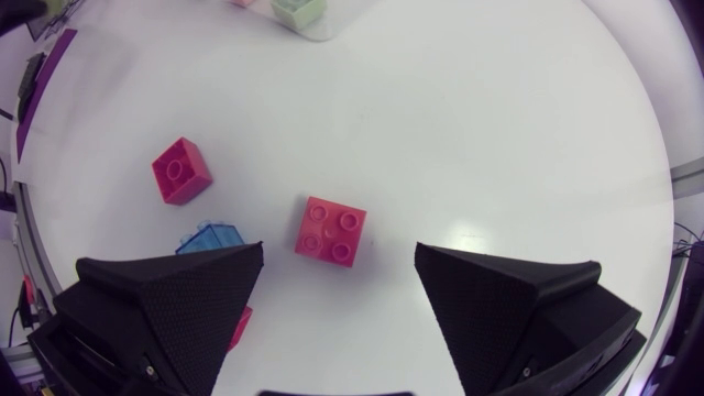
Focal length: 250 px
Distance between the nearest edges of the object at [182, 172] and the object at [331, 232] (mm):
64mm
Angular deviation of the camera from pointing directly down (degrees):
7°
